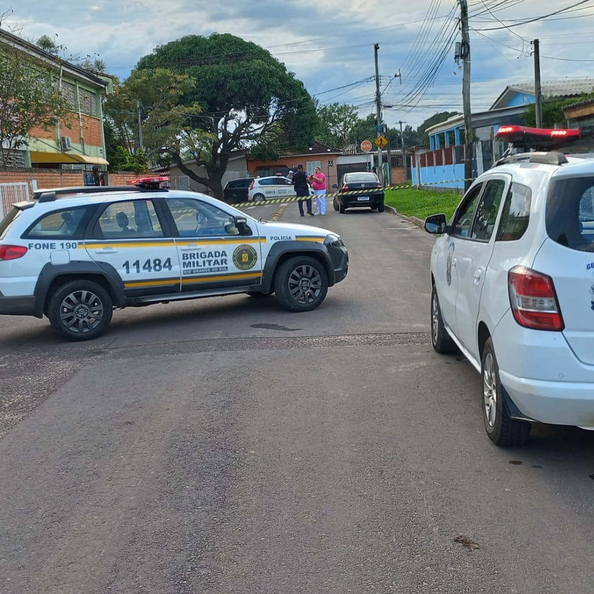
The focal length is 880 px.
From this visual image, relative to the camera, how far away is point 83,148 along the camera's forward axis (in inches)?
1429

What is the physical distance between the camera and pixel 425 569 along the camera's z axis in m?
3.93

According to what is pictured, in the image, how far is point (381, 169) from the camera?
61056 millimetres

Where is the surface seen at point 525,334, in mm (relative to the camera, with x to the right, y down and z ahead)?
(1268, 206, 4859)

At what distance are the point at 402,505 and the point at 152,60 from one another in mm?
62280

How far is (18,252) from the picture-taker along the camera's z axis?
950 centimetres

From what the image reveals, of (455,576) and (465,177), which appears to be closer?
(455,576)

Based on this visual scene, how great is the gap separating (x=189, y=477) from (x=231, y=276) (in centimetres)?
546

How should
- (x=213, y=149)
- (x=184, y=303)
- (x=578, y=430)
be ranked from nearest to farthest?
(x=578, y=430)
(x=184, y=303)
(x=213, y=149)

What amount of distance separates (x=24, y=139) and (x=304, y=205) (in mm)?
15081

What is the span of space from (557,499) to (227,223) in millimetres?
6531

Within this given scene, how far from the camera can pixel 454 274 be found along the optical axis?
22.6ft

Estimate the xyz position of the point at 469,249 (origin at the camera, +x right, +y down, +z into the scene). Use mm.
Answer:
(1266, -348, 6400)

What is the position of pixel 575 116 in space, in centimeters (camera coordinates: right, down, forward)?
(706, -458, 2192)

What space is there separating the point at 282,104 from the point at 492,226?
196 ft

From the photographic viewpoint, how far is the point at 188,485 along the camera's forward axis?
16.7 ft

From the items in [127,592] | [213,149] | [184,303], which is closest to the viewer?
[127,592]

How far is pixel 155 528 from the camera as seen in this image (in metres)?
4.51

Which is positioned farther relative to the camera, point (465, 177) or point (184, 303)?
point (465, 177)

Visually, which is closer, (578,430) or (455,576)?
(455,576)

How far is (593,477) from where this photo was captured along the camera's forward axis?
4980mm

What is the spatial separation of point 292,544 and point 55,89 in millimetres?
24627

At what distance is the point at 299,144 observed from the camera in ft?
216
